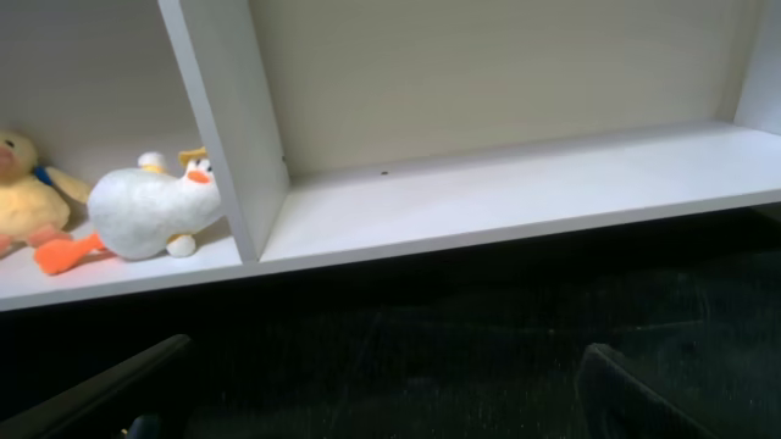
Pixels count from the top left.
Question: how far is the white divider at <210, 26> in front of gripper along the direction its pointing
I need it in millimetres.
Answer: Estimated 242 millimetres.

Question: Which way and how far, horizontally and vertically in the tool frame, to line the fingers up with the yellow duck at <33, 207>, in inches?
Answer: Move the gripper 13.5 inches to the left and 3.6 inches down.

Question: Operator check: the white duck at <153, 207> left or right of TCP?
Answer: For the white duck at <153, 207>, it's left.

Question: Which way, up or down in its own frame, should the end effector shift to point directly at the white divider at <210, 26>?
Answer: The gripper should go up.

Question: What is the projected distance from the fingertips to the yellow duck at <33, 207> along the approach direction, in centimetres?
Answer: Something like 26.0 centimetres.

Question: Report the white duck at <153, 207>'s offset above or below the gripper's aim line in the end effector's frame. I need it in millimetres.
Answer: The TCP, moving up or down in the tool frame to center on the white duck at <153, 207>, needs to go 64 millimetres down.

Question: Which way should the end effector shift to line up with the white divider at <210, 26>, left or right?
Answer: That's left.

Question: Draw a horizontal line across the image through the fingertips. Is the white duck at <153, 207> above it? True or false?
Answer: True.

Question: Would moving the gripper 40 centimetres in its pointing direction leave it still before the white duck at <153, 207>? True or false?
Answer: False.

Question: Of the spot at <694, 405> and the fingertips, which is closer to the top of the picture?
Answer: The fingertips are nearer the top of the picture than the spot at <694, 405>.

